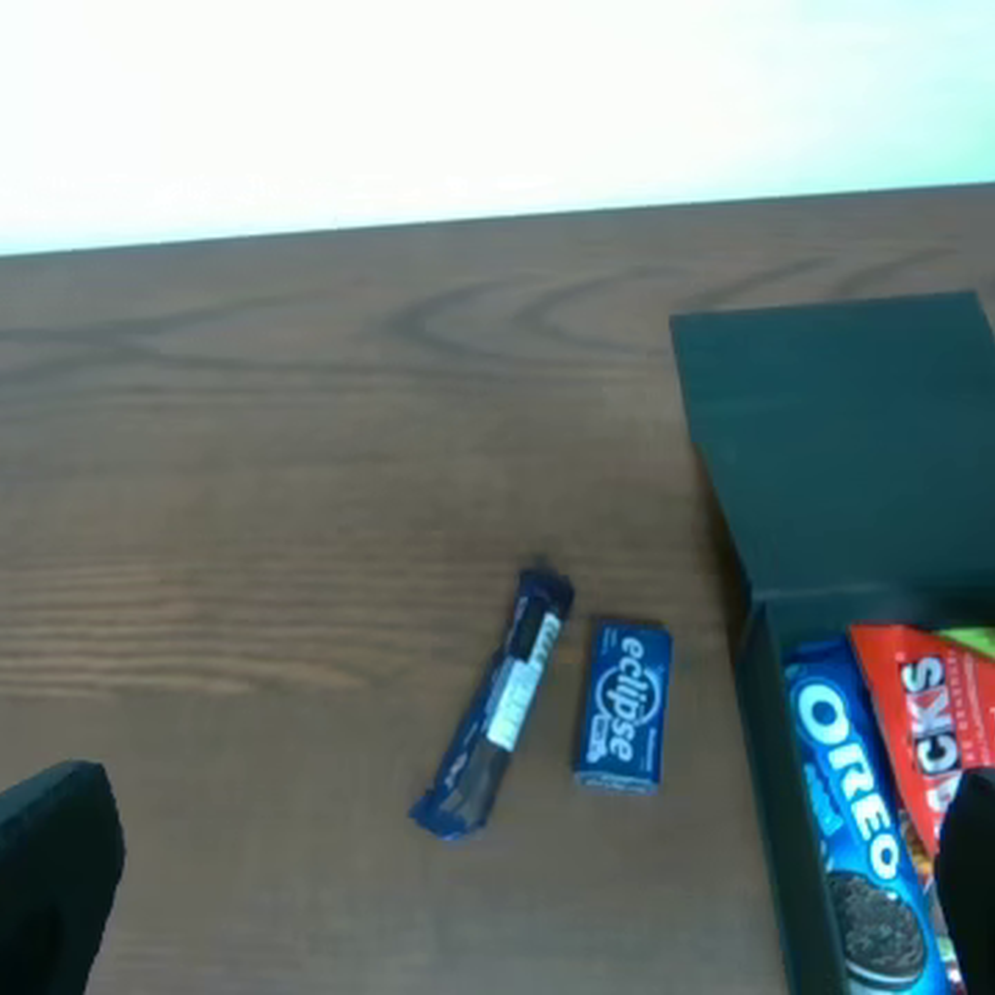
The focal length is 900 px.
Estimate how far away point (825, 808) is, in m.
0.388
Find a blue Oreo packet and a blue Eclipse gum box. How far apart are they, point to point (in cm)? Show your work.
Blue Oreo packet: pixel (891, 957), depth: about 35.1 cm
Blue Eclipse gum box: pixel (634, 645), depth: about 44.9 cm
Gap in the image plane: about 14.0 cm
Depth gap = 44.9 - 35.1 = 9.8 cm
Straight-line distance = sqrt(gap in the image plane^2 + depth gap^2) = sqrt(14.0^2 + 9.8^2) = 17.1 cm
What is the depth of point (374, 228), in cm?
66.0
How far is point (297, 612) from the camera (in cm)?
49.8
